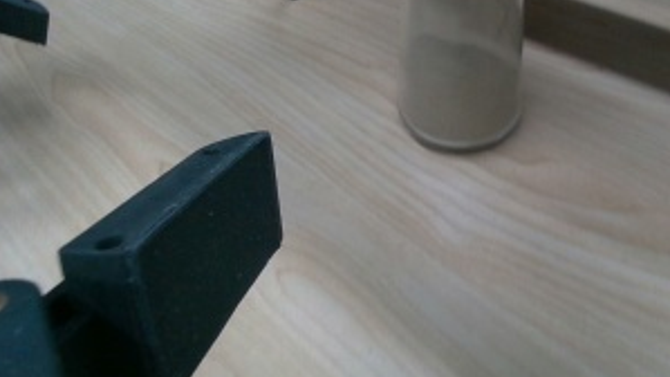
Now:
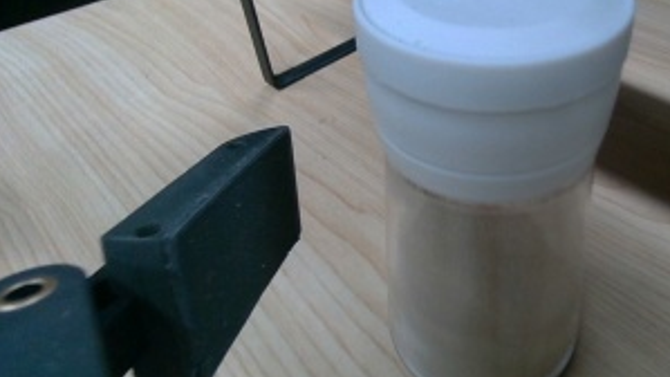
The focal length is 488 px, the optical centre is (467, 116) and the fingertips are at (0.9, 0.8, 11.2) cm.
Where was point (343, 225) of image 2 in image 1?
[357, 74]
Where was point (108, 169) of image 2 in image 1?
[169, 47]
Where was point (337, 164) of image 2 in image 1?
[346, 42]
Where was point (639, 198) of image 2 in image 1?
[569, 58]
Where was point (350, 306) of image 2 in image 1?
[368, 114]
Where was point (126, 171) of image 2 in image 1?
[184, 48]
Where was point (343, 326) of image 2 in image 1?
[364, 123]
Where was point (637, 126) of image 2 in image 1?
[572, 21]
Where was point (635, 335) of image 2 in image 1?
[561, 124]
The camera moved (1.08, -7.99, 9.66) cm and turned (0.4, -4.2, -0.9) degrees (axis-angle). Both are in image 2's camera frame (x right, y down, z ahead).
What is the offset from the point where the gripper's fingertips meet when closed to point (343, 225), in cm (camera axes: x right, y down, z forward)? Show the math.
In image 1: (357, 74)
Lens distortion: small
With the camera's turn undone = (357, 74) rotated by (-0.4, 4.2, 0.9) degrees = (395, 77)
Parallax in y = 77 - 225 = -148 px
Pixels from centre = 77 - 116 = -39 px
Depth = (focal length * move down - pixels from centre * move ahead) / parallax = (488 * (-7.99) - (-39) * 9.66) / (-148) = (-3899.12 - (-376.74)) / (-148) = -3522.38 / (-148) = 23.8 cm
Right of the camera = (x - centre x) * depth / focal length = (343 - 467) * 23.8 / 488 = -6.0 cm
Down from the camera = (y - centre y) * depth / focal length = (225 - 116) * 23.8 / 488 = 5.3 cm
From the fingertips = (right, down, depth) - fingertips = (-6.0, 5.3, 23.8) - (0.9, 0.8, 11.2) = (-6.9, 4.5, 12.6) cm
Between the fingers? no
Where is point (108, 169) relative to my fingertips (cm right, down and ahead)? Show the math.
In image 1: (169, 47)
Lens distortion: small
With the camera's turn undone = (169, 47) rotated by (-0.4, 4.2, 0.9) degrees = (217, 49)
Parallax in y = 49 - 169 = -120 px
Pixels from centre = 49 - 116 = -67 px
Depth = (focal length * move down - pixels from centre * move ahead) / parallax = (488 * (-7.99) - (-67) * 9.66) / (-120) = (-3899.12 - (-647.22)) / (-120) = -3251.9 / (-120) = 27.1 cm
Right of the camera: about -20.1 cm
Down from the camera: about 3.0 cm
From the fingertips = (right, down, depth) - fingertips = (-20.1, 3.0, 27.1) - (0.9, 0.8, 11.2) = (-21.0, 2.2, 15.9) cm
Between the fingers? no
